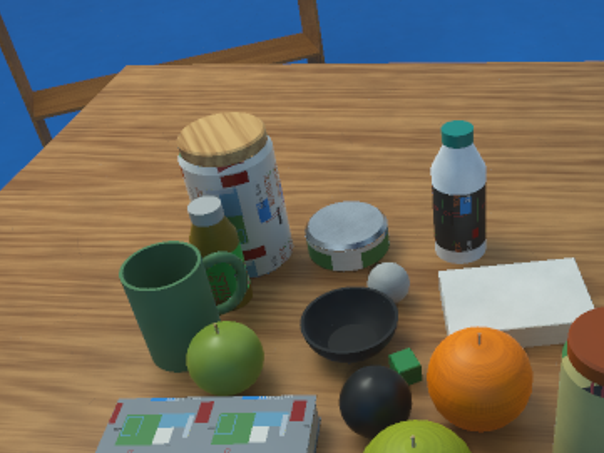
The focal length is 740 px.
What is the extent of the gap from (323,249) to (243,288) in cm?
9.4

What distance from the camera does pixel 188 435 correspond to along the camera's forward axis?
57.4 cm

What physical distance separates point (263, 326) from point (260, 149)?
165 mm

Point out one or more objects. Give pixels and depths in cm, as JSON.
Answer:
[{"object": "bottle", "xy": [459, 196], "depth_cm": 68.8}, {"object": "jar", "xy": [240, 183], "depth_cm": 69.8}]

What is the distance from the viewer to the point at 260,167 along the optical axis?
70.3 centimetres

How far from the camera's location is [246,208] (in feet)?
2.342

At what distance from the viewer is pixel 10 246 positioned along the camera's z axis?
0.882 metres

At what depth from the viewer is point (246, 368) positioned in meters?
0.610

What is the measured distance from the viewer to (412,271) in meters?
0.736

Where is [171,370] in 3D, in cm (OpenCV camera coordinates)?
(-11.4, 12.8, 67.2)

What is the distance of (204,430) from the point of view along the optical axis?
0.575 m

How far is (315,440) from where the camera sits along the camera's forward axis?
58.1 cm

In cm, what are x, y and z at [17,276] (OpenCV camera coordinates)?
(-29.6, 5.5, 83.1)
